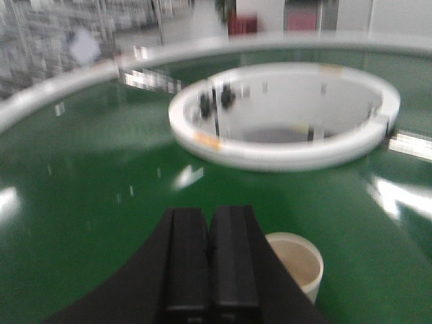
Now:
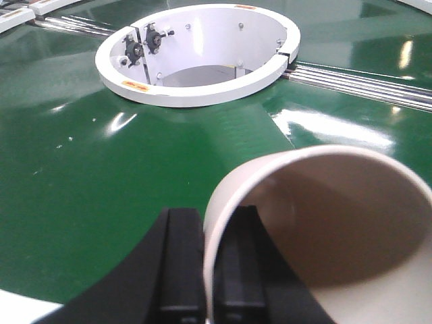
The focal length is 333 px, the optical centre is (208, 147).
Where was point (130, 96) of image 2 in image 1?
[200, 152]
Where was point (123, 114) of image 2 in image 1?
[190, 170]
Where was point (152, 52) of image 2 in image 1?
[225, 109]
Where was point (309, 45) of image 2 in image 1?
[410, 113]
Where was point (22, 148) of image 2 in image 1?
[80, 197]
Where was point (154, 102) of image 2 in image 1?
[226, 163]
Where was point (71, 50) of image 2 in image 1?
[146, 102]
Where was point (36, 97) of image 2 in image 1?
[105, 145]
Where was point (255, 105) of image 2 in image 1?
[348, 177]
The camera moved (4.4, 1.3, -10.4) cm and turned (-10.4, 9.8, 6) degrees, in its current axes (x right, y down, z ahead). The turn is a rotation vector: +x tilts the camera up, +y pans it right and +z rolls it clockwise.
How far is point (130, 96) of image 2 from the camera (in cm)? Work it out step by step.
Same point in image 1: (200, 152)
Lens distortion: small
Without the rotation = (200, 152) rotated by (10.4, -9.8, -6) degrees = (139, 94)
Shift in x = 139 - 130 = 9 px, too small to triangulate
Depth by eye ≈ 82.8 cm
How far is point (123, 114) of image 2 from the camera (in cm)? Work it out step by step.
Same point in image 1: (190, 170)
Lens distortion: small
Without the rotation = (190, 170) rotated by (10.4, -9.8, -6) degrees = (131, 114)
Shift in x = 131 - 123 = 8 px, too small to triangulate
Depth by eye ≈ 80.5 cm
